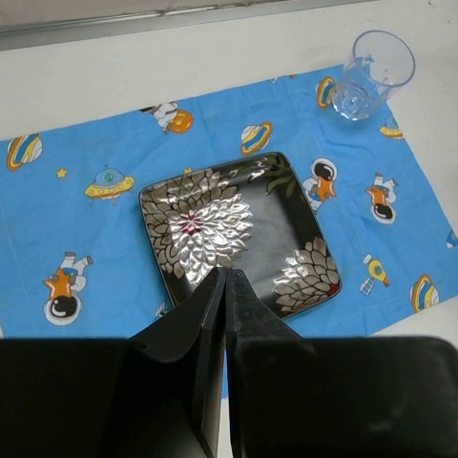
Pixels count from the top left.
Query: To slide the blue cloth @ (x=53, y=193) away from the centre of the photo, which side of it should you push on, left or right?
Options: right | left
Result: right
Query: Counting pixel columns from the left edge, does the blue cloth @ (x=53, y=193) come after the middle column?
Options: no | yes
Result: no
